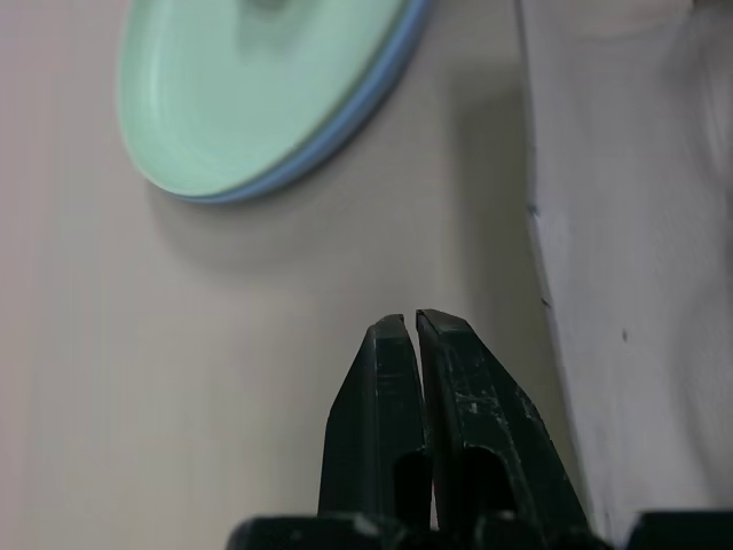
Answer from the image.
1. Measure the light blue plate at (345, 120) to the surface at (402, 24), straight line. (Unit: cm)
About 3.9 centimeters
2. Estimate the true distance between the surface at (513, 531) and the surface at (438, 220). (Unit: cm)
About 12.3 centimeters
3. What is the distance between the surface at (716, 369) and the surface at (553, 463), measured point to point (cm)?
About 9.2 centimeters
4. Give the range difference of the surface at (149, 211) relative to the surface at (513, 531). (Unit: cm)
About 20.3 centimeters
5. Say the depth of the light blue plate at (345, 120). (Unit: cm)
About 17.2 centimeters
